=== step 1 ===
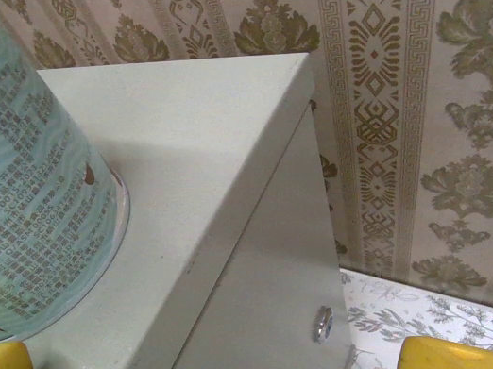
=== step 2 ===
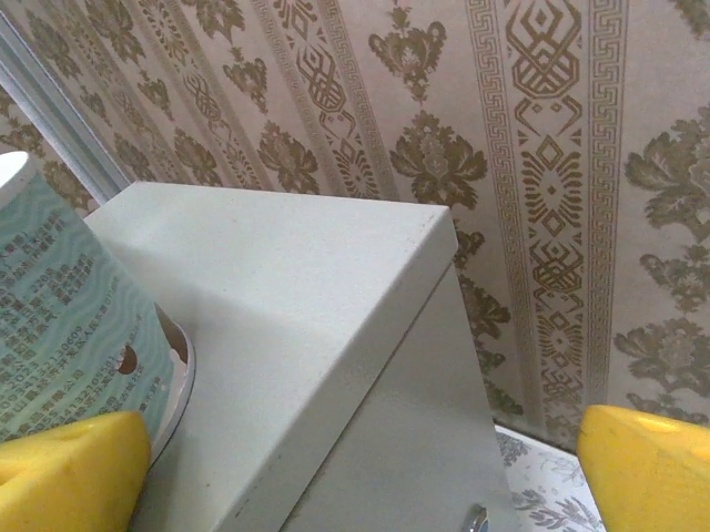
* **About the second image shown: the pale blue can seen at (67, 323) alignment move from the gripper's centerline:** 0.057 m left, then 0.027 m up
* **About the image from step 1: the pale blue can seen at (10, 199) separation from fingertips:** 0.062 m
